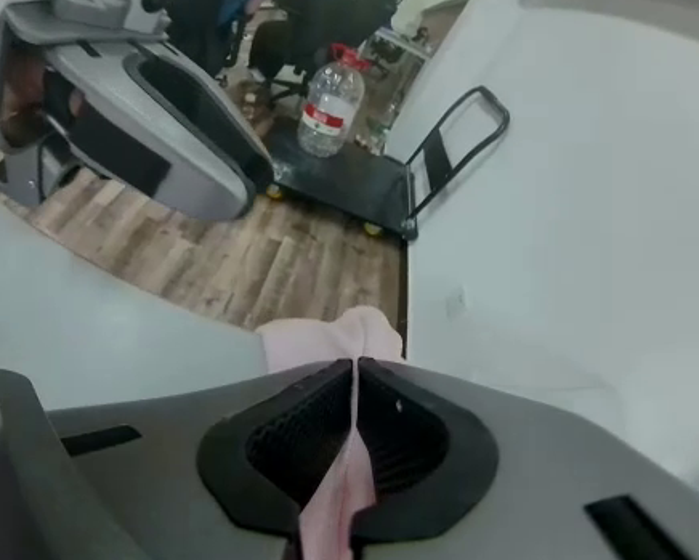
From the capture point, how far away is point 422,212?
1132mm

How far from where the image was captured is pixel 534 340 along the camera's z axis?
17.92 inches

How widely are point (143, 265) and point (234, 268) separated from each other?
1.189 feet

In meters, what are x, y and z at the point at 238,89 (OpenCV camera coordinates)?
(-0.899, -1.479, 1.459)

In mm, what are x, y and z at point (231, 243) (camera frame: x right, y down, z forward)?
(-492, -144, 944)

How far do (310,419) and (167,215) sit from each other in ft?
3.74

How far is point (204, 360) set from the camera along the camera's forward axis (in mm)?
121

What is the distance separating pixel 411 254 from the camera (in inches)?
44.53

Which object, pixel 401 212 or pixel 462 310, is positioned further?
pixel 401 212

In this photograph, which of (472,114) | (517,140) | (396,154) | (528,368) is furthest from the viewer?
(396,154)

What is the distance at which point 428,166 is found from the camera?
105.6 centimetres

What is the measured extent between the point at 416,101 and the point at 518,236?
1165 mm

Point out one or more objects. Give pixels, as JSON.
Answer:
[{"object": "pink fabric", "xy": [340, 509]}]

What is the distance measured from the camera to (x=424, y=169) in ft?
3.89

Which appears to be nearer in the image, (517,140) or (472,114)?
(517,140)

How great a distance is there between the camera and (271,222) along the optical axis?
1046mm

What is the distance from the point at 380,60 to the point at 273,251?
3.32 meters

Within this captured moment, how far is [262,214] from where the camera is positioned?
1043 mm
